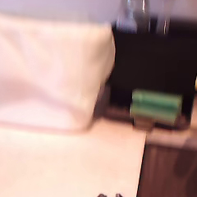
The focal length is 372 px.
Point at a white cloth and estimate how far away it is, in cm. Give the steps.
Location: (37, 72)
Endpoints: (31, 126), (42, 20)
Size in pixels = sqrt((42 - 31)**2 + (126 - 20)**2) = 107 px
True size ~ 17.6 cm
Distance from the camera = focal length * true size / size in pixels = 372 * 17.6 / 107 = 61.2 cm
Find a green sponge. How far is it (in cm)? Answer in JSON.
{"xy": [156, 104], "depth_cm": 73.3}
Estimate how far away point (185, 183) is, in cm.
74.9
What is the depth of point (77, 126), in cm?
64.9
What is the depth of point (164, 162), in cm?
74.4
